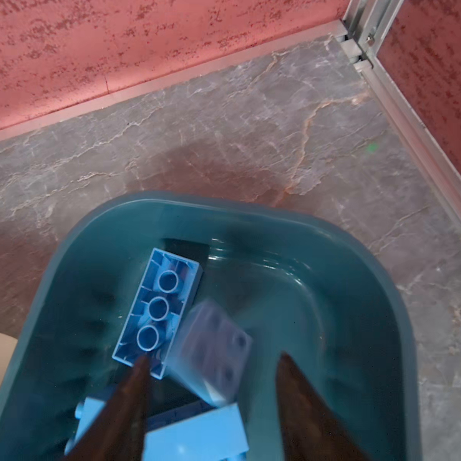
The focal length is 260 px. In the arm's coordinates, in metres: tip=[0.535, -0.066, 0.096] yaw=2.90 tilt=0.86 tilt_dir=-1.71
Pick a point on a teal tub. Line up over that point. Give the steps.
Teal tub: at (299, 284)
Going straight down, the gripper lands at: (216, 362)
Gap right in the picture ≈ 0.052 m
Gap up in the picture ≈ 0.040 m
Picture right, in the arm's axes = (cos(yaw), sin(yaw)) = (cos(2.90), sin(2.90)) = (-0.971, 0.239)
Picture up, in the arm's axes = (-sin(yaw), cos(yaw)) = (-0.239, -0.971)
Move = gap right × picture right + gap up × picture up = 0.052 × (-0.971, 0.239) + 0.040 × (-0.239, -0.971) = (-0.060, -0.026) m
New position = tip + move = (0.535, -0.066) + (-0.060, -0.026) = (0.475, -0.092) m
Distance to move = √((-0.060)² + (-0.026)²) = 0.065 m
Lined up to begin with (within 0.02 m)? 0.065 ≥ 0.02, so no
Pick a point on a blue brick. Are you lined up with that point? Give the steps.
Blue brick: at (166, 292)
Going straight down, the gripper lands at: (216, 362)
Gap right in the picture ≈ -0.031 m
Gap up in the picture ≈ 0.035 m
Picture right, in the arm's axes = (cos(yaw), sin(yaw)) = (cos(2.90), sin(2.90)) = (-0.971, 0.239)
Picture up, in the arm's axes = (-sin(yaw), cos(yaw)) = (-0.239, -0.971)
Move = gap right × picture right + gap up × picture up = -0.031 × (-0.971, 0.239) + 0.035 × (-0.239, -0.971) = (0.022, -0.041) m
New position = tip + move = (0.535, -0.066) + (0.022, -0.041) = (0.557, -0.107) m
Distance to move = √(0.022² + (-0.041)²) = 0.047 m
Lined up (within 0.02 m)? 0.047 ≥ 0.02, so no
